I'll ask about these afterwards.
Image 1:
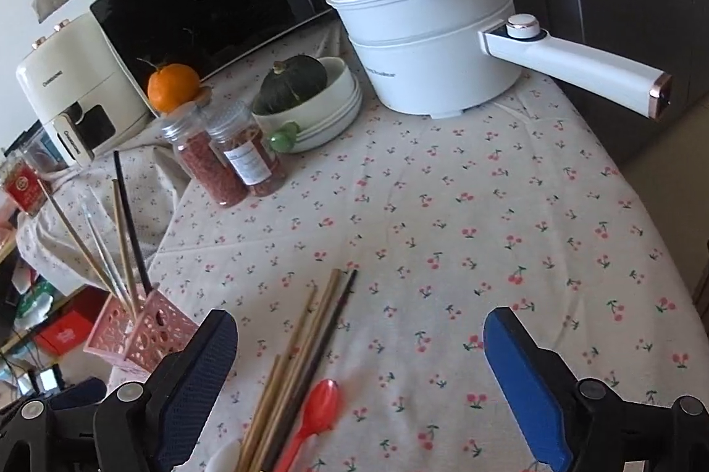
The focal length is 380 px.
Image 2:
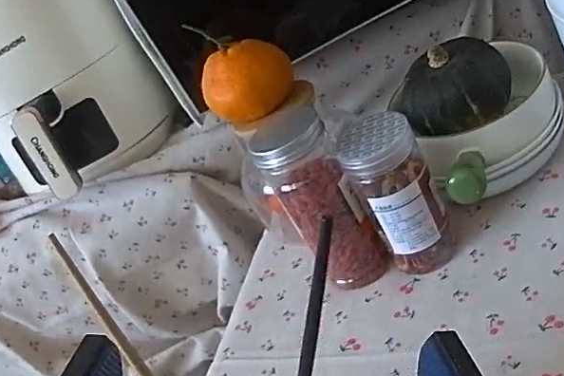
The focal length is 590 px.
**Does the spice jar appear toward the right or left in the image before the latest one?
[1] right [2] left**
2

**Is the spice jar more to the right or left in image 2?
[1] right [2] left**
1

